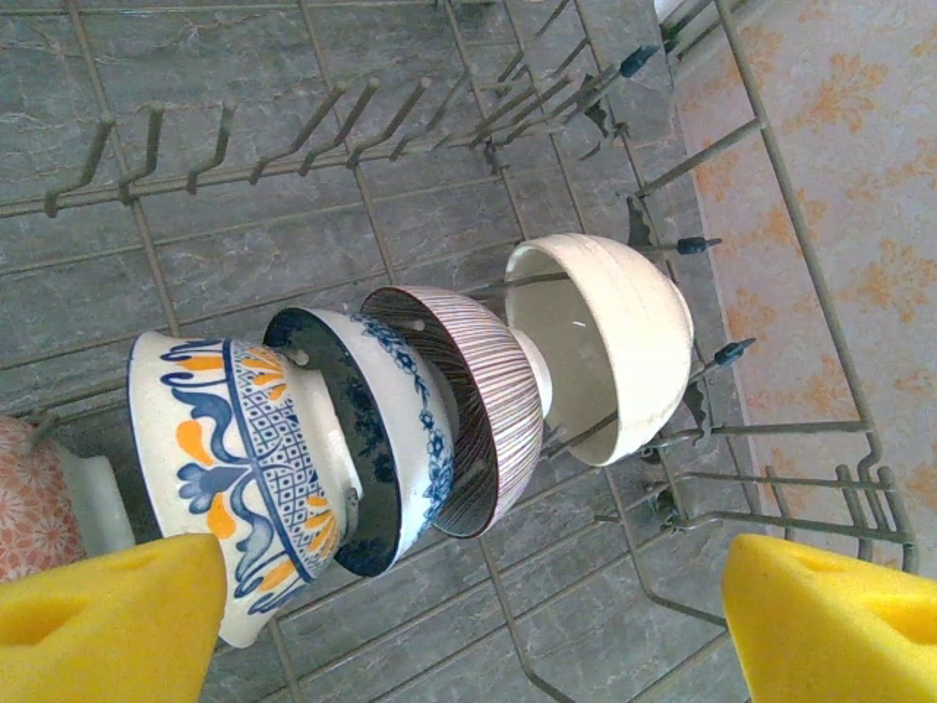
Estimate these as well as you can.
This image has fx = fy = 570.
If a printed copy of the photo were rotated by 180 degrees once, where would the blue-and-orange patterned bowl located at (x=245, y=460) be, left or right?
right
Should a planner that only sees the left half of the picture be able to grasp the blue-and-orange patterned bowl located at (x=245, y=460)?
yes
